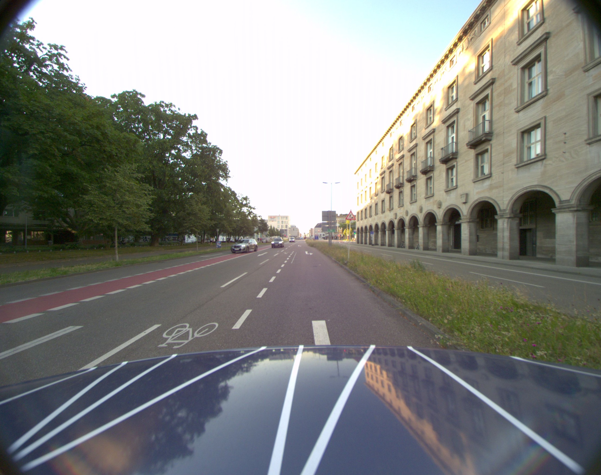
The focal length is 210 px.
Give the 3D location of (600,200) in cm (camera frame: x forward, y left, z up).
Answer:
(1282, -1817, 240)

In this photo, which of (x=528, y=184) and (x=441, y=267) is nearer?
(x=441, y=267)

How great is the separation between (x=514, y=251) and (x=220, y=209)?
1836 inches

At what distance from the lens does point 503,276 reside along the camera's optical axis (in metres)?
9.81

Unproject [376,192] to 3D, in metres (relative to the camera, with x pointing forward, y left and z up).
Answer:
(43.26, -15.43, 9.68)

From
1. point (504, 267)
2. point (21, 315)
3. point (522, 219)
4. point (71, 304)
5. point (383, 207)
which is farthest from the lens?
point (383, 207)

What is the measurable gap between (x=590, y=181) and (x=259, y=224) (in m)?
49.0

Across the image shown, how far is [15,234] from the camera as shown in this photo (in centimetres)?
4053

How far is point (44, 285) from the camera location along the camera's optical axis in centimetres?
859

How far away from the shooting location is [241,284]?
25.9 feet

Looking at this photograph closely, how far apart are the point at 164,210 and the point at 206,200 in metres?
5.64

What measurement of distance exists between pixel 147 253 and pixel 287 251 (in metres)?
14.9

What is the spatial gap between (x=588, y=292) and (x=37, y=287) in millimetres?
19856

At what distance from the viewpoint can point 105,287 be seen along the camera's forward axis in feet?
25.9

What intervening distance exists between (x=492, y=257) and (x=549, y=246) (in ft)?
10.7

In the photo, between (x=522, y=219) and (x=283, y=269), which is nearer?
(x=283, y=269)

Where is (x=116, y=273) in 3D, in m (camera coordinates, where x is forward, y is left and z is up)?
(11.48, 10.05, -1.80)

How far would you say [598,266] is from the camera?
38.8 ft

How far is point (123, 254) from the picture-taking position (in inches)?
785

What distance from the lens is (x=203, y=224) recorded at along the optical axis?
2539 cm

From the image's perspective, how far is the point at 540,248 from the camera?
53.0ft

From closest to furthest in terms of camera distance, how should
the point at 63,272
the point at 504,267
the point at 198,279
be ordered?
the point at 198,279
the point at 63,272
the point at 504,267

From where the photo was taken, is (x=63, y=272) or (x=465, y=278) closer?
(x=465, y=278)
